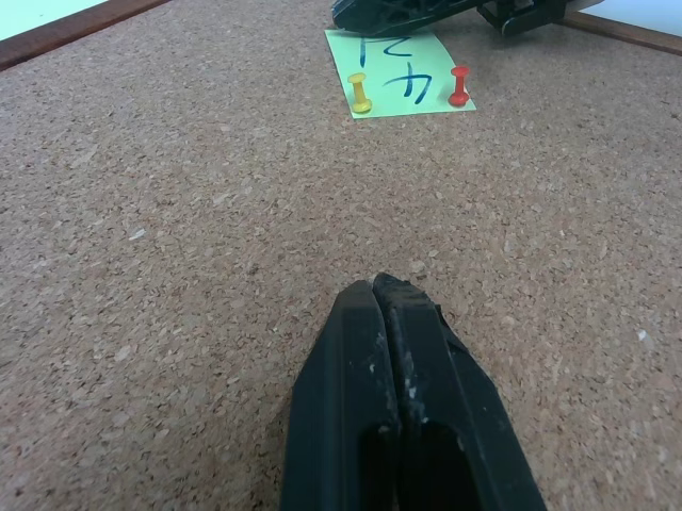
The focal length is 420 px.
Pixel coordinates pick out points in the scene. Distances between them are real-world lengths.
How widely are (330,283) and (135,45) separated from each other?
152 millimetres

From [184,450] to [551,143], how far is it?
0.152 metres

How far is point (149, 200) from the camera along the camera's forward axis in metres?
0.123

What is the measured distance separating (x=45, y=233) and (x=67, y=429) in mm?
57

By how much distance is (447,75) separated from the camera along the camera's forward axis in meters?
0.178

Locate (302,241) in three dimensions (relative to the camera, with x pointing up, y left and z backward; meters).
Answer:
(0.005, 0.011, -0.116)

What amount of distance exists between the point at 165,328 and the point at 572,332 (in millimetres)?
98

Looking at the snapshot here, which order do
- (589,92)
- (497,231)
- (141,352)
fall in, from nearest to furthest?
(141,352) → (497,231) → (589,92)

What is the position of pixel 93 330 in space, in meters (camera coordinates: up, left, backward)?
(-0.017, 0.057, -0.096)

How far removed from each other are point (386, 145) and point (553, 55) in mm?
115

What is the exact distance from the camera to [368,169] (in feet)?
0.448

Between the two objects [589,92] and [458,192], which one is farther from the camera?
[589,92]

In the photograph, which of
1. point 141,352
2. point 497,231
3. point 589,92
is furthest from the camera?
point 589,92

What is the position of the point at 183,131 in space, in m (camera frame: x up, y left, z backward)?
(0.044, 0.054, -0.144)

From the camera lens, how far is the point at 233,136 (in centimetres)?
14.4

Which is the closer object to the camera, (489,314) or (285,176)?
(489,314)

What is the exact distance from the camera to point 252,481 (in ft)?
0.260

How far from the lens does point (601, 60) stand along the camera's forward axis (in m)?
0.198

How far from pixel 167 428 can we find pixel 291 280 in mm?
43

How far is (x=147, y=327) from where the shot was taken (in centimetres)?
9.8

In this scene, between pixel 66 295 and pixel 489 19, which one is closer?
pixel 66 295

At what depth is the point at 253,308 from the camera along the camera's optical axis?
10.2cm

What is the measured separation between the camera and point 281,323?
0.328ft
